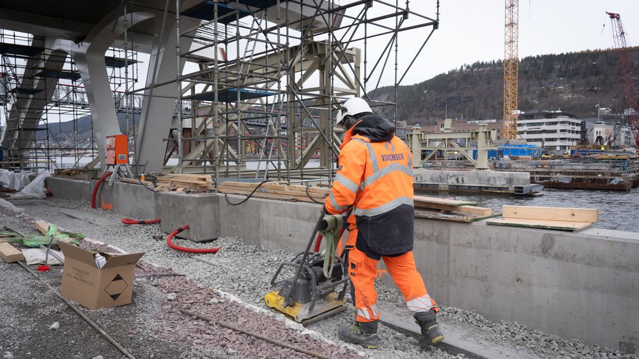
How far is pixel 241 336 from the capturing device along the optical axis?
400cm

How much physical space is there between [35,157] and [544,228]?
24.4 meters

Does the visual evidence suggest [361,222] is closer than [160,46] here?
Yes

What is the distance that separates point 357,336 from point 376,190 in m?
1.41

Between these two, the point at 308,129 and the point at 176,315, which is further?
the point at 308,129

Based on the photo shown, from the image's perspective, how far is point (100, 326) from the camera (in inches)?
156

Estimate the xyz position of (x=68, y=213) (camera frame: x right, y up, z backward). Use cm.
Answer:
(-736, -100, -1256)

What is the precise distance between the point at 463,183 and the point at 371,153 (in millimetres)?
36770

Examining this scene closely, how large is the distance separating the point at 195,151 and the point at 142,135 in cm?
315

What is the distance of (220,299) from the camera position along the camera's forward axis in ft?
16.5

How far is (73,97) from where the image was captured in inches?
968

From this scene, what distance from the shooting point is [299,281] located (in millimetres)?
4480

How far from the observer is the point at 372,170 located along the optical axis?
392cm

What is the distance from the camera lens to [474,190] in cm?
3806

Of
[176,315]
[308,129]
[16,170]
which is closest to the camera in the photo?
[176,315]

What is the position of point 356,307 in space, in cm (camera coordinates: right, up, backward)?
(35, -121, -404)

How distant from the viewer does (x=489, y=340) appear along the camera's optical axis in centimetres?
430

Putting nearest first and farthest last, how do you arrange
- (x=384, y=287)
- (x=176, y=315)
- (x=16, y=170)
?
(x=176, y=315) → (x=384, y=287) → (x=16, y=170)

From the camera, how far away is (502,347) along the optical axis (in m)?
4.16

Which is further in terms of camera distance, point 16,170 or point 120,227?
point 16,170

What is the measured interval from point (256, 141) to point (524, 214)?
28.1 ft

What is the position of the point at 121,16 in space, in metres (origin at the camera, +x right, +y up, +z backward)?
(-6.90, 5.65, -14.88)

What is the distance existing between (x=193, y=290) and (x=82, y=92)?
76.1ft
